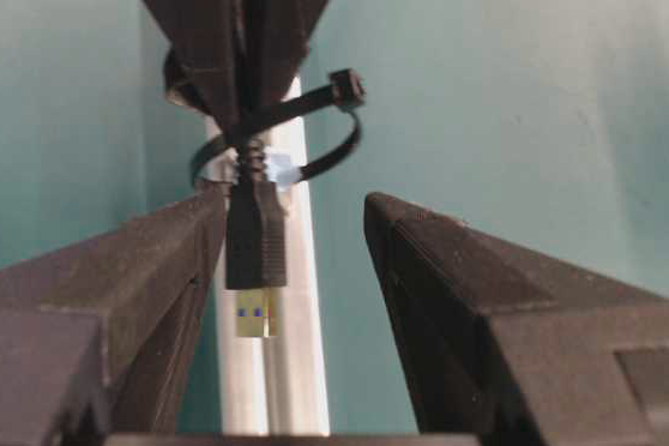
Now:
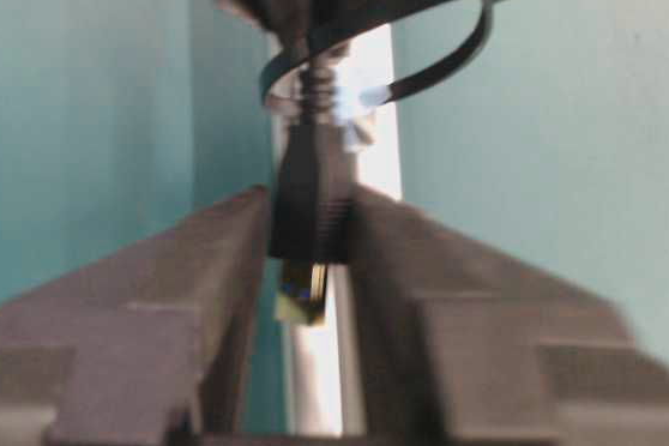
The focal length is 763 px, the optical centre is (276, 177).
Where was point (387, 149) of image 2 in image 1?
[302, 220]
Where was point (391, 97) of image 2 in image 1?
[303, 177]
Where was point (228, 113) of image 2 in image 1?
[177, 191]
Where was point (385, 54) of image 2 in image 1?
[300, 142]
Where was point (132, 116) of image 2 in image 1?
[96, 196]
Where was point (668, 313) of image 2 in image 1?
hidden
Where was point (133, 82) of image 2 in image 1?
[97, 167]
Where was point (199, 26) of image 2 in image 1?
[153, 120]
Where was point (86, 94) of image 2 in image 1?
[58, 177]
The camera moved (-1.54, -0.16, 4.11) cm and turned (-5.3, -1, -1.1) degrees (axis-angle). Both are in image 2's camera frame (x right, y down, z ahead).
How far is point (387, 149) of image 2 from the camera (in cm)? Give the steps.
Same point in image 1: (302, 220)
Lens distortion: small
Corrected for the turn = (302, 220) rotated by (5.3, 1, 1.1) degrees = (315, 150)
Parallax in x = 315 - 387 = -72 px
Pixels from centre = 315 - 276 = 39 px
Depth = (focal length · move right - pixels from centre · move ahead) / parallax = (763 · (-1.54) - 39 · 4.11) / (-72) = (-1175.02 - 160.29) / (-72) = -1335.31 / (-72) = 18.5 cm
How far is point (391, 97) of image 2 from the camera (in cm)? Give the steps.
Same point in image 1: (303, 177)
Lens distortion: small
Corrected for the turn = (303, 177) rotated by (5.3, 1, 1.1) degrees = (317, 107)
Parallax in x = 317 - 391 = -74 px
Pixels from centre = 317 - 276 = 41 px
Depth = (focal length · move right - pixels from centre · move ahead) / parallax = (763 · (-1.54) - 41 · 4.11) / (-74) = (-1175.02 - 168.51) / (-74) = -1343.53 / (-74) = 18.2 cm
